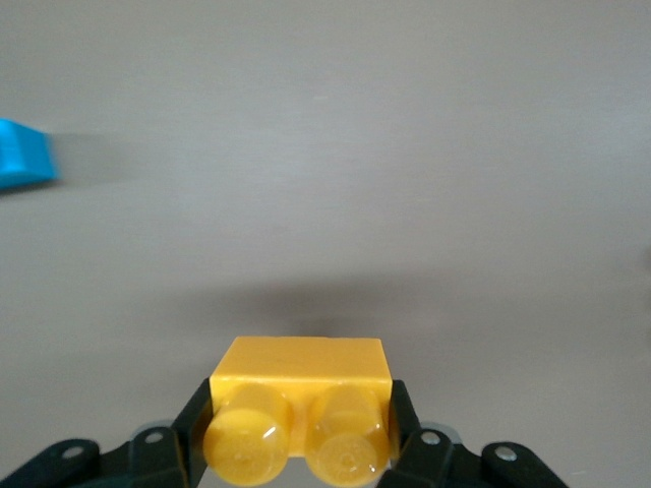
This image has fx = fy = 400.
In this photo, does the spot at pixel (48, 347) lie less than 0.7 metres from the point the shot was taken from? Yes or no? yes
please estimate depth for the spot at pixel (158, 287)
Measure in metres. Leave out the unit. 0.278
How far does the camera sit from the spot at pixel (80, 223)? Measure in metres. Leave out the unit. 0.269
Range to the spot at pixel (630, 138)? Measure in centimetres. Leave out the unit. 30.6
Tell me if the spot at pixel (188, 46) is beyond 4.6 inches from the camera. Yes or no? yes
